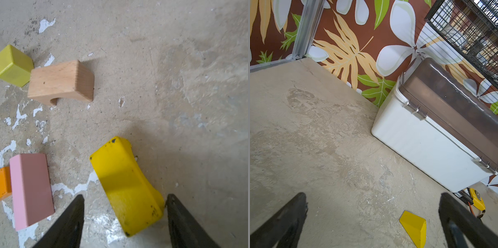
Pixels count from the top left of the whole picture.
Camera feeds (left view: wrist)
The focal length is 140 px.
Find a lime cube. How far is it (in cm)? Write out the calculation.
Pixel: (13, 65)
Edge pixels: (6, 81), (20, 50)
Span in the image = √((20 − 6)² + (81 − 50)²) = 34 px
True span ≈ 4.1 cm
Distance from the camera = focal length × true span / span in the image = 140 × 4.1 / 34 = 16.9 cm
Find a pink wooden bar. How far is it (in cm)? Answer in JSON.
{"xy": [29, 188], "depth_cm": 13.2}
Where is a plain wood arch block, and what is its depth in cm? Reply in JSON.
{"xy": [59, 81], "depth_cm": 13.0}
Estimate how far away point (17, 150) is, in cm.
17.7
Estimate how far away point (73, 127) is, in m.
0.154
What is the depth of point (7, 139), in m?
0.187
